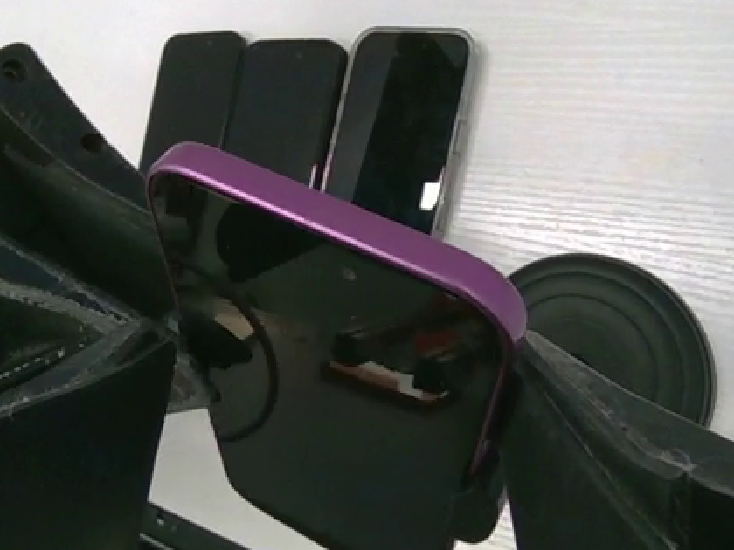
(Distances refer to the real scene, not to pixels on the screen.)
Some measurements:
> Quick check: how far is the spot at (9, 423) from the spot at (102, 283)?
13.5 cm
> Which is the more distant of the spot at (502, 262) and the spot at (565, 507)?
the spot at (502, 262)
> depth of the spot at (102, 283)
21.9 cm
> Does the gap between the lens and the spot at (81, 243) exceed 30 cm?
no
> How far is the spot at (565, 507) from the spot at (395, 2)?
37.5 cm
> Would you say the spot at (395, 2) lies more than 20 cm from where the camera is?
yes
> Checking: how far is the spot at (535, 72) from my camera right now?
38.3 cm
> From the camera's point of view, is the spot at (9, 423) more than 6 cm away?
yes
